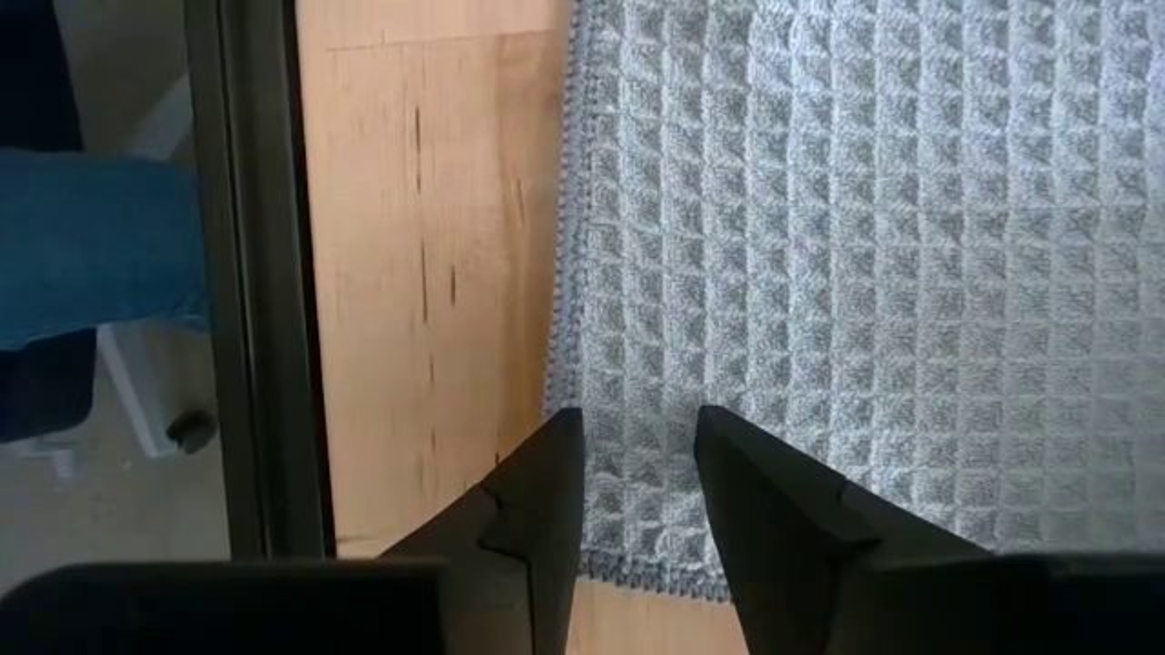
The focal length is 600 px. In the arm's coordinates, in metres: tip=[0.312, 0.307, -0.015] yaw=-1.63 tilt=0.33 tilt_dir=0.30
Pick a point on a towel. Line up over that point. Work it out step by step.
Towel: pixel (821, 255)
Spot straight below the gripper: (646, 430)
Offset right in the image ~ 0.028 m
Offset up in the image ~ 0.031 m
Image right, in the arm's axes = (cos(yaw), sin(yaw)) = (cos(-1.63), sin(-1.63)) = (-0.059, -0.998)
Image up, in the arm's axes = (-sin(yaw), cos(yaw)) = (0.998, -0.059)
Move = offset right * image right + offset up * image up = 0.028 * (-0.059, -0.998) + 0.031 * (0.998, -0.059) = (0.029, -0.030) m
Target = tip + move = (0.312, 0.307) + (0.029, -0.030) = (0.341, 0.277) m
Length of the move = sqrt(0.029**2 + (-0.030)**2) = 0.042 m
Already lined up (within 0.02 m)? 0.042 >= 0.02, so no
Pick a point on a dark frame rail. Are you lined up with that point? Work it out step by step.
Dark frame rail: pixel (255, 273)
Spot straight below the gripper: (646, 430)
Offset right in the image ~ -0.067 m
Offset up in the image ~ 0.028 m
Image right, in the arm's axes = (cos(yaw), sin(yaw)) = (cos(-1.63), sin(-1.63)) = (-0.059, -0.998)
Image up, in the arm's axes = (-sin(yaw), cos(yaw)) = (0.998, -0.059)
Move = offset right * image right + offset up * image up = -0.067 * (-0.059, -0.998) + 0.028 * (0.998, -0.059) = (0.032, 0.065) m
Target = tip + move = (0.312, 0.307) + (0.032, 0.065) = (0.344, 0.372) m
Length of the move = sqrt(0.032**2 + 0.065**2) = 0.072 m
Lined up (within 0.02 m)? 0.072 >= 0.02, so no
